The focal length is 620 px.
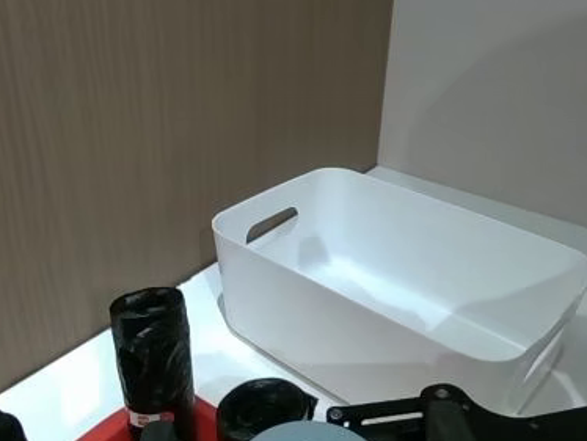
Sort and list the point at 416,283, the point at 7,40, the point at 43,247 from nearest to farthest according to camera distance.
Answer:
the point at 7,40 < the point at 43,247 < the point at 416,283

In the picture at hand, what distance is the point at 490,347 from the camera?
1.981ft

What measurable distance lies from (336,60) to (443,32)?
0.524ft

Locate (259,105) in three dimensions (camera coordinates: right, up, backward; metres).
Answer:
(-0.038, 0.129, -0.699)

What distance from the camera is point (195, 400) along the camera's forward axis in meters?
0.416

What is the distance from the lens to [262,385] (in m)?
0.314

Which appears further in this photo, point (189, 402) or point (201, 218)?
point (201, 218)

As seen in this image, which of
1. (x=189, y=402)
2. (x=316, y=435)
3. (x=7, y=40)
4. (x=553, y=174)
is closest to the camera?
(x=316, y=435)

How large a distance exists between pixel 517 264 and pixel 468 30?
0.375 m

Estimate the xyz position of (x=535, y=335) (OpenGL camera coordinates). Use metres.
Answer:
(0.232, -0.110, -0.594)

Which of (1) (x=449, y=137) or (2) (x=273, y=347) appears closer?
(2) (x=273, y=347)

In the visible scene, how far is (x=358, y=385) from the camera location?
50.4 cm

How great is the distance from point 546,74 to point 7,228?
2.121 ft

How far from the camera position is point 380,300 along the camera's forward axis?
2.178 ft

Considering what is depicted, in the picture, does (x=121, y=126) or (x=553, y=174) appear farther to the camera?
(x=553, y=174)

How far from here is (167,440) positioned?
0.170m

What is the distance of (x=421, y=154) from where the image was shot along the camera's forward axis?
0.924 metres

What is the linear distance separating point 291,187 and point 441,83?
34.1cm

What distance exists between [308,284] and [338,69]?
406mm

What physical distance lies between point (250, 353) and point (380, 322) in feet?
0.582

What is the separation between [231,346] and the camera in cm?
59.4

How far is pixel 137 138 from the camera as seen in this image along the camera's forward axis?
567mm

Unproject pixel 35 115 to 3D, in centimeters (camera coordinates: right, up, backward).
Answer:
(-20.1, 8.2, -47.6)
